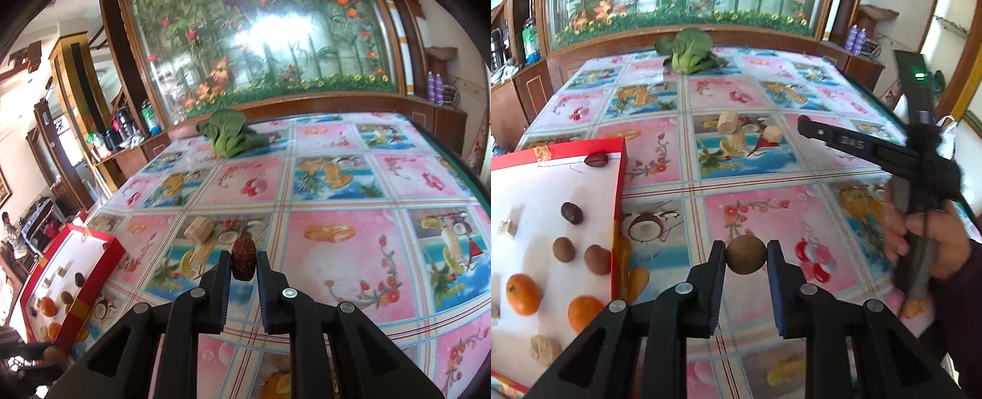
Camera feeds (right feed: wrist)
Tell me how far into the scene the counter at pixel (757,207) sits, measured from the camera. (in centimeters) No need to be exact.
22 cm

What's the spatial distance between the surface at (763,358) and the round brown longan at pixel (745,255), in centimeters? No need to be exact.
9 cm

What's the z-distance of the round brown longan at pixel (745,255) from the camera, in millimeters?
109 mm

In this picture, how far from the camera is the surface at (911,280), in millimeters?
147 mm

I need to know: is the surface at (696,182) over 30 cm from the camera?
No

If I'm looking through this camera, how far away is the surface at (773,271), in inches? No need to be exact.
4 in

